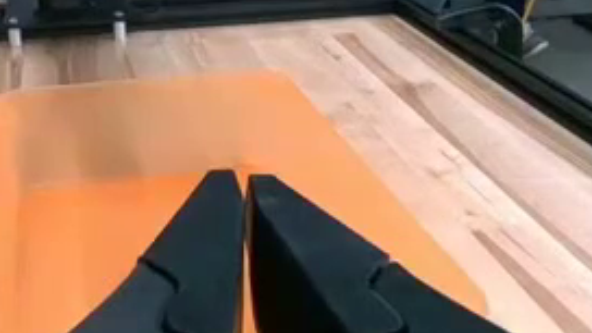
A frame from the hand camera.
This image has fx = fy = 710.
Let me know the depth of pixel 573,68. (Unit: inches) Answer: 114 in
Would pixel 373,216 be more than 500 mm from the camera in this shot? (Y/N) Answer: N
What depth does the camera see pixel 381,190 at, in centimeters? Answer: 35 cm
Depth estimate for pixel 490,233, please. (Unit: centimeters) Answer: 44 cm
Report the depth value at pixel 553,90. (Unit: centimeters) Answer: 60 cm
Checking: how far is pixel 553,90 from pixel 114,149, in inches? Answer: 14 in
